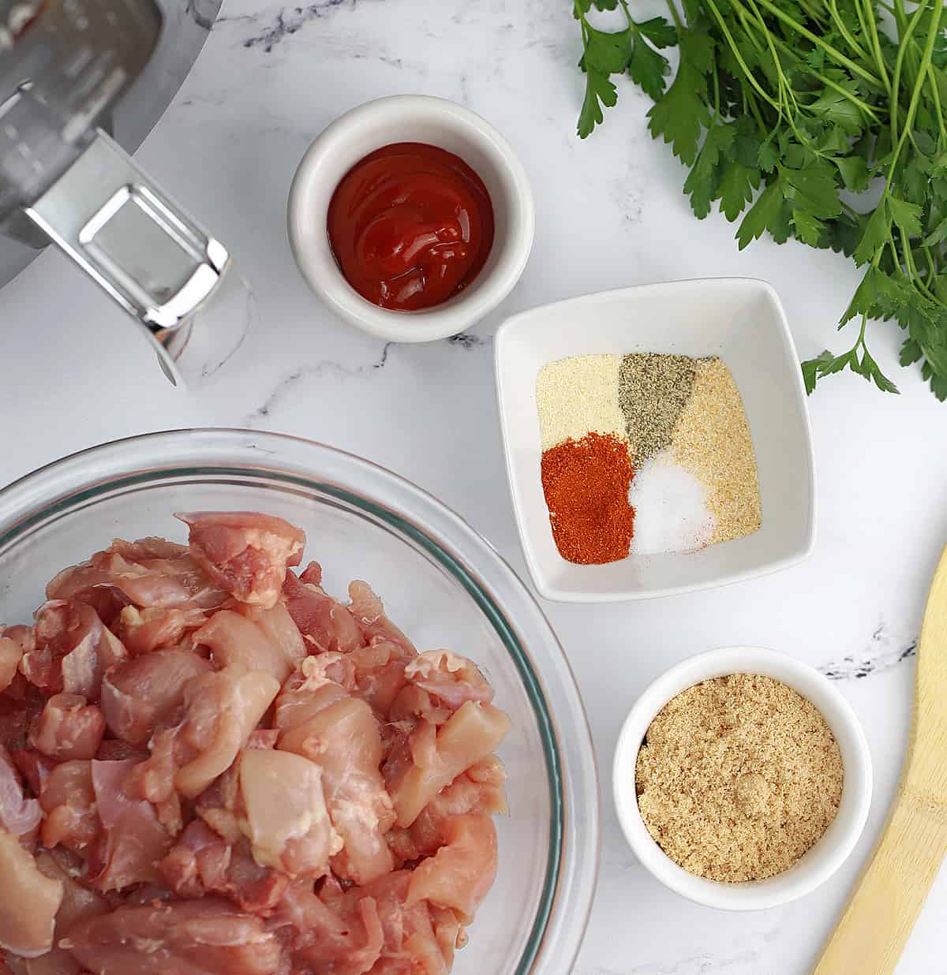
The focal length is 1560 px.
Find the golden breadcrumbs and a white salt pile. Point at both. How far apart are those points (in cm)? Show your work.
Golden breadcrumbs: at (739, 777), depth ≈ 53.2 cm
White salt pile: at (669, 508), depth ≈ 55.7 cm
Offset across the image ≈ 9.3 cm
Depth offset = 55.7 − 53.2 = 2.5 cm
Straight-line distance = √(offset across the image² + depth offset²) = √(9.3² + 2.5²) = 9.6 cm
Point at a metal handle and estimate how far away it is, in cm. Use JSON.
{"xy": [131, 236], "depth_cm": 44.7}
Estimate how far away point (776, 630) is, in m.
0.56
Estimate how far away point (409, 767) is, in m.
0.47
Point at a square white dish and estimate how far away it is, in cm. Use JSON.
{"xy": [689, 334], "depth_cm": 55.4}
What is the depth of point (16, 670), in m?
0.47
